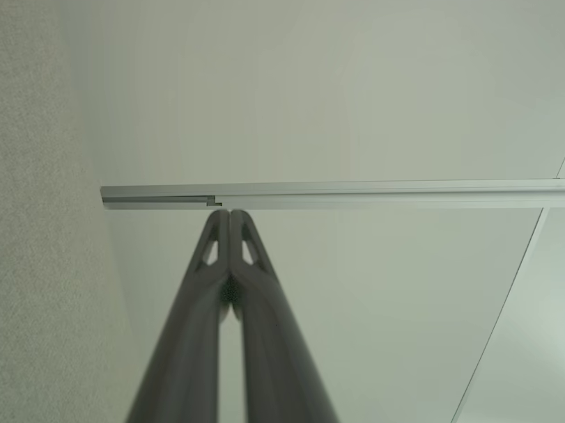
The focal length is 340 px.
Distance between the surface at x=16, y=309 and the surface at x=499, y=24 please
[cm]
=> around 76.1 cm
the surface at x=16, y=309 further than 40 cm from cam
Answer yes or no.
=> no
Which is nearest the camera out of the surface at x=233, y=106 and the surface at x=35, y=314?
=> the surface at x=35, y=314
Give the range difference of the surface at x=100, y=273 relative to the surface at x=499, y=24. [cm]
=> around -24.1 cm
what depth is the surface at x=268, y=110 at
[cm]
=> around 62.8 cm
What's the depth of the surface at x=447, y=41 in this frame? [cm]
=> around 59.5 cm
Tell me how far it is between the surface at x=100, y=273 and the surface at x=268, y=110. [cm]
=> around 41.5 cm
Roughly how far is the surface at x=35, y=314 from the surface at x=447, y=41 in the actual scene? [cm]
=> around 69.0 cm
